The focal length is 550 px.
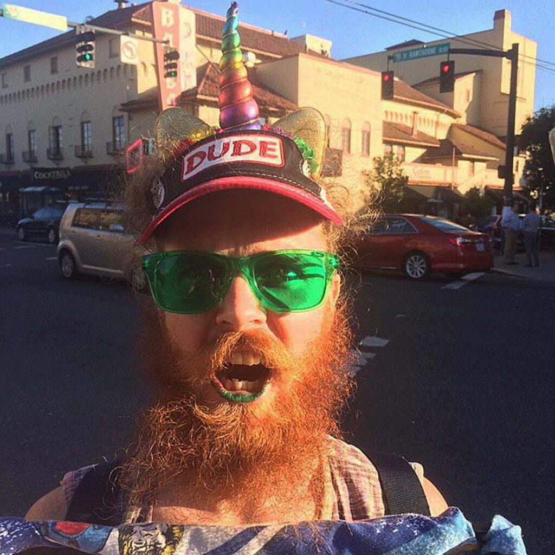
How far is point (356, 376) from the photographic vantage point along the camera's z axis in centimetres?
541

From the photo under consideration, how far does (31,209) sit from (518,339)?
3254cm

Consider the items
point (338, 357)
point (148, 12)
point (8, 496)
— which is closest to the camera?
point (338, 357)

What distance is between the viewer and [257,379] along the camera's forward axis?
1.06 metres

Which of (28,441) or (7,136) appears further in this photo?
(7,136)

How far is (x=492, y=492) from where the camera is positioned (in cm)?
321

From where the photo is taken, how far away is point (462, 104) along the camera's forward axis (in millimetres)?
45062

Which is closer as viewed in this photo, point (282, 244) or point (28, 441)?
point (282, 244)

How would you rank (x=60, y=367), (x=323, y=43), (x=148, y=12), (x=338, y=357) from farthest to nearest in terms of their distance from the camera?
(x=323, y=43) → (x=148, y=12) → (x=60, y=367) → (x=338, y=357)

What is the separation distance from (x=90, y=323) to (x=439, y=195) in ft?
97.4

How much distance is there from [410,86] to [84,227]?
3823 centimetres

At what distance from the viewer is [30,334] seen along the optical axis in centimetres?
712

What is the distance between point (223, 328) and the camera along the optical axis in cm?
106

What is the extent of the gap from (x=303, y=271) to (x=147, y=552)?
584 millimetres

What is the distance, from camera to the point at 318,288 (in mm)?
1154

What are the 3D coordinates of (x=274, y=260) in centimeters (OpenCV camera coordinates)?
(-1, -3, 112)

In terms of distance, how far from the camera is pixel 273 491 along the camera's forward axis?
3.53 feet

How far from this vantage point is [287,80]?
26.4 metres

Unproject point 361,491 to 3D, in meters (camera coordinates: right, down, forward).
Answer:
(0.18, 0.45, 1.14)

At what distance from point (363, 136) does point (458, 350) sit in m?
25.6

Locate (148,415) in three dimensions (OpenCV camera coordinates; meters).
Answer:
(-0.27, 0.29, 1.15)

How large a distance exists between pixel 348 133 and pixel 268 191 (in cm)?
2840

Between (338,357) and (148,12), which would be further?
(148,12)
